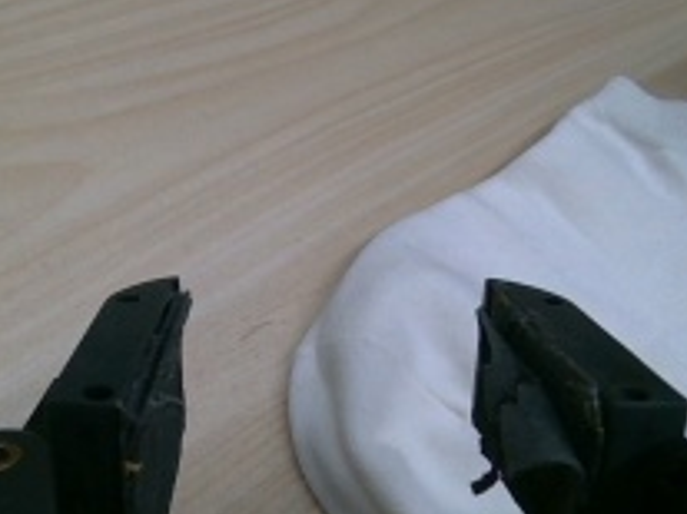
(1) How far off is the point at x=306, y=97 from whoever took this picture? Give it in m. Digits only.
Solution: 0.215
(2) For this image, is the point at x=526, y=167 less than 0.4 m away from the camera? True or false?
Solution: True
